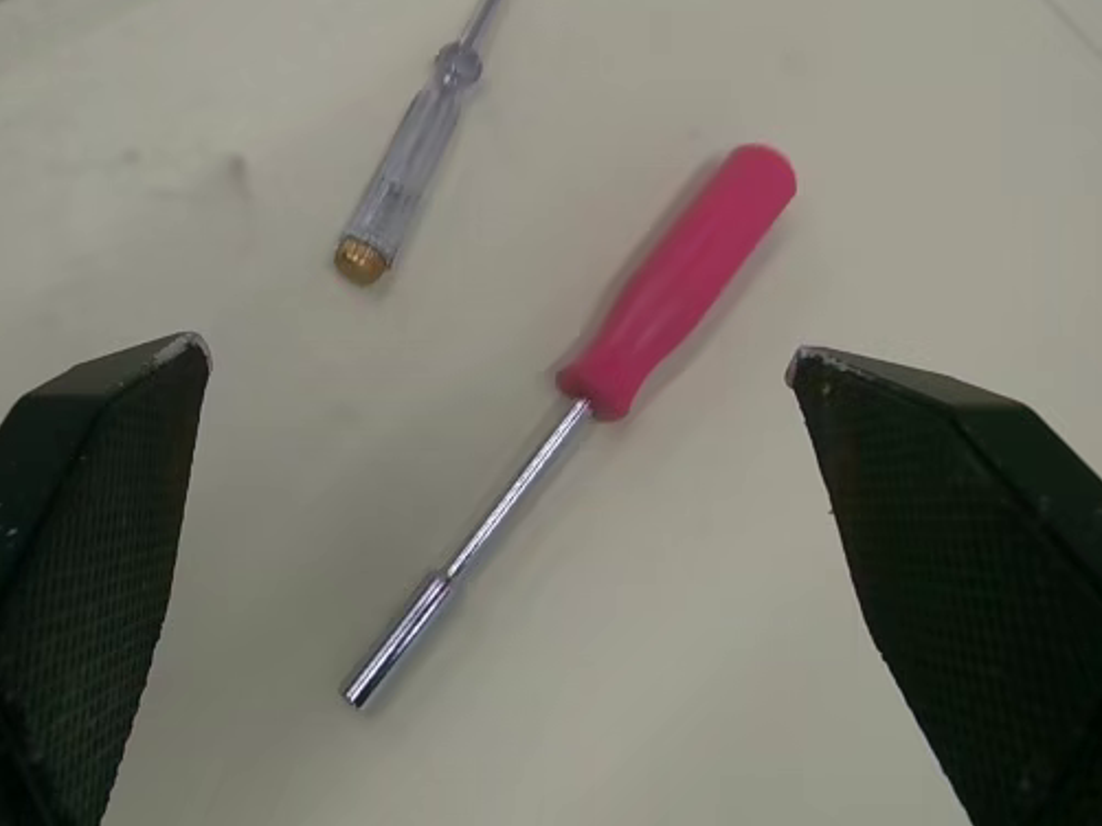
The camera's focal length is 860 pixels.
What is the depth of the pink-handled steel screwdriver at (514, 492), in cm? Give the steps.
True span ≈ 16.6 cm
Edge pixels: (350, 704), (779, 152)
Apparent span = sqrt((779 - 350)^2 + (704 - 152)^2) = 699 px
Depth = focal length * true span / apparent span = 860 * 16.6 / 699 = 20.4 cm
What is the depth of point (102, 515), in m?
0.070
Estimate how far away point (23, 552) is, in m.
0.059
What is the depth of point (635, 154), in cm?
23.0
